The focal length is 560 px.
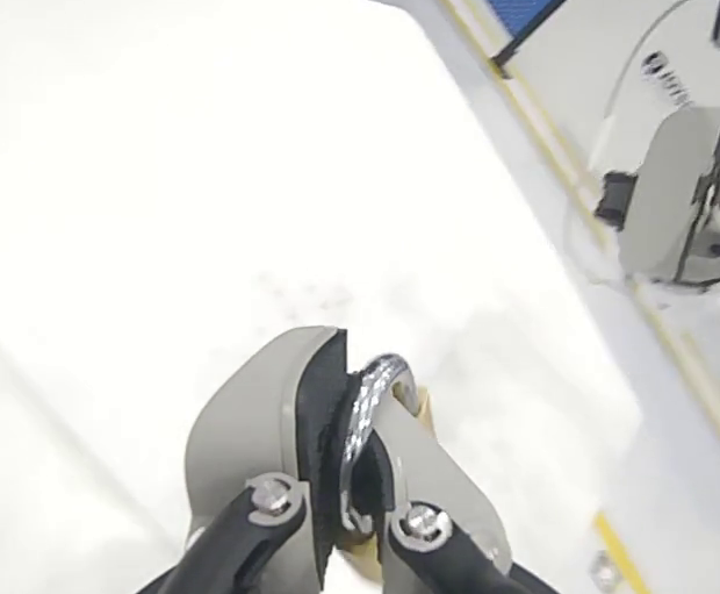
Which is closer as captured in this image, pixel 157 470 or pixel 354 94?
pixel 157 470

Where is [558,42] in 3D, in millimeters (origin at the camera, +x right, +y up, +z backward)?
(1034, 1321, -3084)

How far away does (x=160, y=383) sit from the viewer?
0.918 ft

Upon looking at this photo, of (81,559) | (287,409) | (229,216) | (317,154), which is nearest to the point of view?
(287,409)

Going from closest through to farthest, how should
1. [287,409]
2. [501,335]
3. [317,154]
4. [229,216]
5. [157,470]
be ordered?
[287,409] < [157,470] < [229,216] < [317,154] < [501,335]

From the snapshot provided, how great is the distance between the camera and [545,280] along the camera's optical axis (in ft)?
2.208

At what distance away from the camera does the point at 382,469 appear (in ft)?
0.335

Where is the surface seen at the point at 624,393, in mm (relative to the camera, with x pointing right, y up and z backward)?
(337, -121, -693)

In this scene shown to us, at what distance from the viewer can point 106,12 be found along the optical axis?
382mm

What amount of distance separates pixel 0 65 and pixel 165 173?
0.098 metres

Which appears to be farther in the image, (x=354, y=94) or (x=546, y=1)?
(x=546, y=1)

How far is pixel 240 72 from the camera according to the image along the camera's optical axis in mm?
449

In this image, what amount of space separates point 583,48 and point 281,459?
3404 millimetres

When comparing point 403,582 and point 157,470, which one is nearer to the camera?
point 403,582

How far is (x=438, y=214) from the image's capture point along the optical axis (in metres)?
0.557

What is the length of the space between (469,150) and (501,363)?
28.4cm

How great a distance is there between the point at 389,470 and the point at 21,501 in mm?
191

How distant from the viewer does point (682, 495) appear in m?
2.324

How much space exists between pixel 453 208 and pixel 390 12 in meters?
0.278

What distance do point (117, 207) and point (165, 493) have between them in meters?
0.159

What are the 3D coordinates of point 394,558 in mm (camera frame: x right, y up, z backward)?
(5, -40, -81)

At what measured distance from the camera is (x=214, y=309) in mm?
324

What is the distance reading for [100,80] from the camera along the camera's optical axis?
351mm
